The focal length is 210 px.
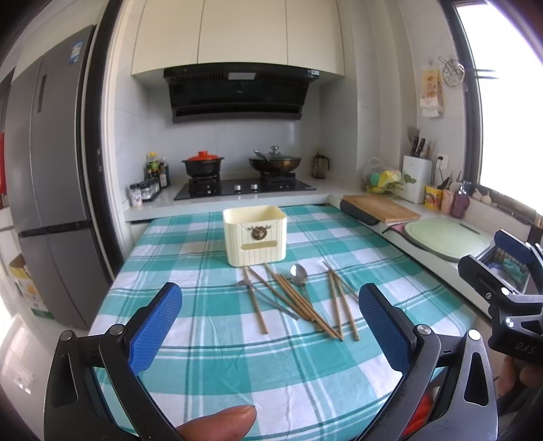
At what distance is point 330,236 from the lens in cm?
71.8

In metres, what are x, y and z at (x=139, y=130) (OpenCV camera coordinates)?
(-0.788, -0.569, 0.998)

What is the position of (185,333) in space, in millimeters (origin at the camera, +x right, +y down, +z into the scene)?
(-158, 203, 332)

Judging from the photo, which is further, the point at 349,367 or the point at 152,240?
the point at 152,240

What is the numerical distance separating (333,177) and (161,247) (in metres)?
1.172

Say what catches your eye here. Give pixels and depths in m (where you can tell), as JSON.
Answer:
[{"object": "cream ribbed holder box", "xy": [255, 236], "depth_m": 0.526}, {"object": "grey metal utensil", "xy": [272, 300], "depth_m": 0.419}, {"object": "metal spoon", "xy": [299, 275], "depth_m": 0.488}, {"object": "wooden cutting board", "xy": [380, 205], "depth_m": 0.795}, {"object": "fridge", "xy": [51, 176]}]

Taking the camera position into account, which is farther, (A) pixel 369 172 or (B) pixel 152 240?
(A) pixel 369 172

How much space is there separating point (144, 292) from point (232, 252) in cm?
25.2

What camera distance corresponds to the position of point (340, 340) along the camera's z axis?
319mm

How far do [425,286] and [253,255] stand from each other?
47.8 cm

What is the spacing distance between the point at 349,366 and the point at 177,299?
0.999ft

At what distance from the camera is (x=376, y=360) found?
264 mm

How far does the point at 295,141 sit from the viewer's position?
4.849ft

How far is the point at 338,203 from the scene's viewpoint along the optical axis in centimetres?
96.4

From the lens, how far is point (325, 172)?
1458 mm

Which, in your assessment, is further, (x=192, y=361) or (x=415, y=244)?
(x=415, y=244)

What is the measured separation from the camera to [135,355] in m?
0.056

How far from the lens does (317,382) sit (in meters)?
0.243
